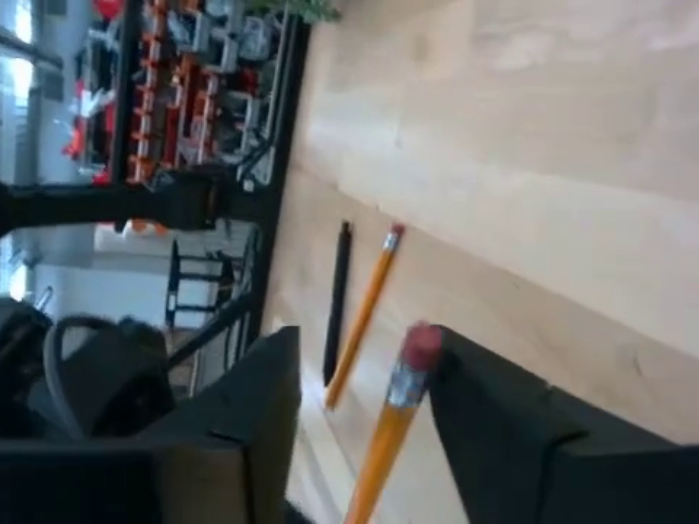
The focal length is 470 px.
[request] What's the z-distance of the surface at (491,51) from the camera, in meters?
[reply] Around 0.254 meters.
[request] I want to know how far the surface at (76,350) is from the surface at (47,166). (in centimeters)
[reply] Approximately 495.7 centimeters.
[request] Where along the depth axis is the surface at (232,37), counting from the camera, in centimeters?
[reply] Around 192.4 centimeters.
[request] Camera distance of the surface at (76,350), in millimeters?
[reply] Roughly 192 millimeters.
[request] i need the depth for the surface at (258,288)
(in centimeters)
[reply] The surface at (258,288) sits about 66.9 centimeters away.
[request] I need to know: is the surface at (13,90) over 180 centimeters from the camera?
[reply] Yep.
